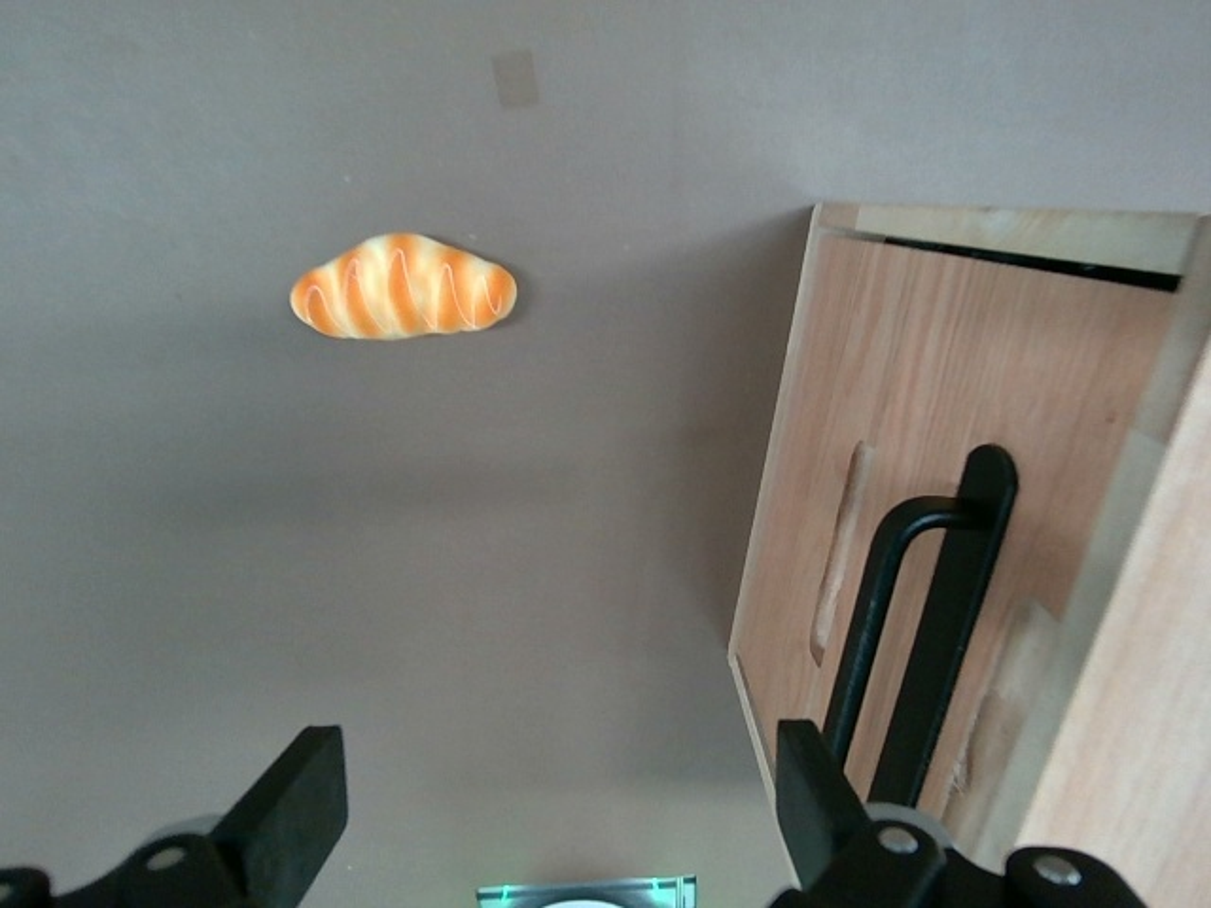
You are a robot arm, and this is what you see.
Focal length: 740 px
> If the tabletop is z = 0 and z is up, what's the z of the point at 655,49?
0.0 centimetres.
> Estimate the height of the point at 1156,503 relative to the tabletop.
32.9 centimetres.
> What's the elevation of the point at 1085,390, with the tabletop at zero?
29.0 centimetres.
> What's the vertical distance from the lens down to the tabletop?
48.9 centimetres.
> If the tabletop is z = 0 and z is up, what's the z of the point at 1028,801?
32.7 centimetres.
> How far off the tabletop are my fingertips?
35.2 centimetres.
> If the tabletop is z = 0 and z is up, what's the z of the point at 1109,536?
32.0 centimetres.
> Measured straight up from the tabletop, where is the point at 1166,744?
32.9 centimetres.
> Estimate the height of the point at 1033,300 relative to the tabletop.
25.2 centimetres.
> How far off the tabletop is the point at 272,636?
0.0 centimetres.
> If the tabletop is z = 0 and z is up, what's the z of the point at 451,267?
2.9 centimetres.
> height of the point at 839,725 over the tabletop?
25.9 centimetres.
